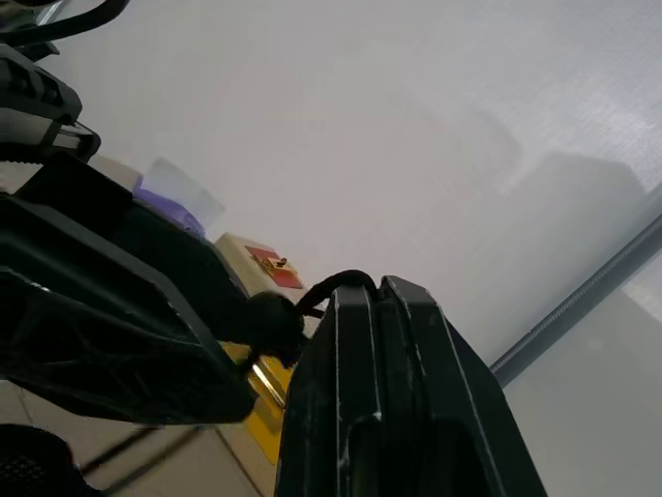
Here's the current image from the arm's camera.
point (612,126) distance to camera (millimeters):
590
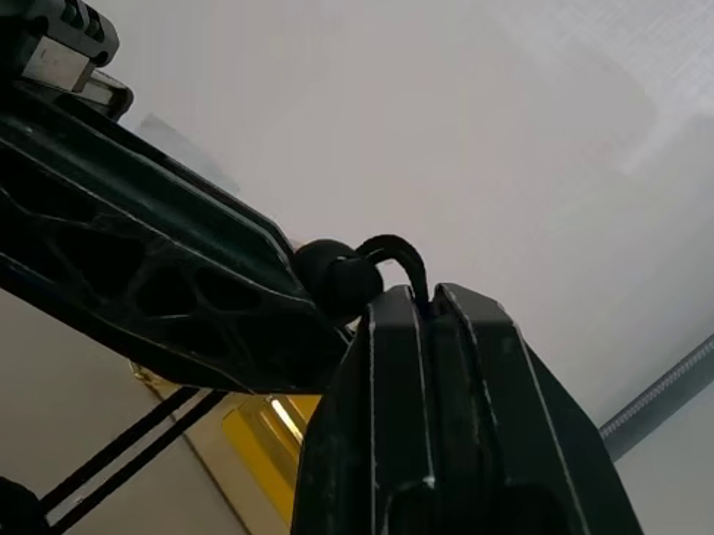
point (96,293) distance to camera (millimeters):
89
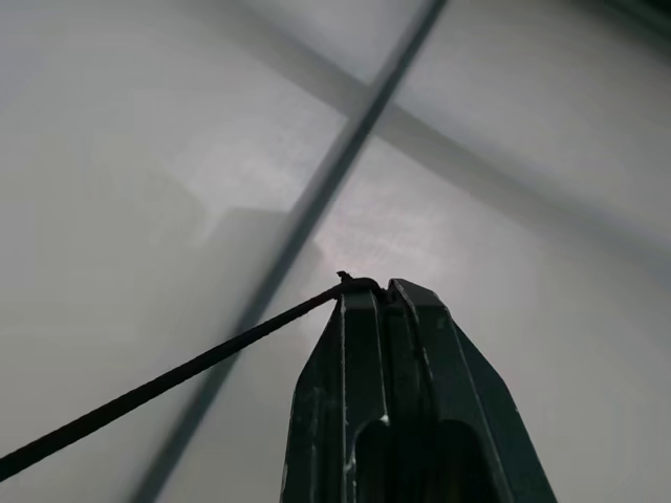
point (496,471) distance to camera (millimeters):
55
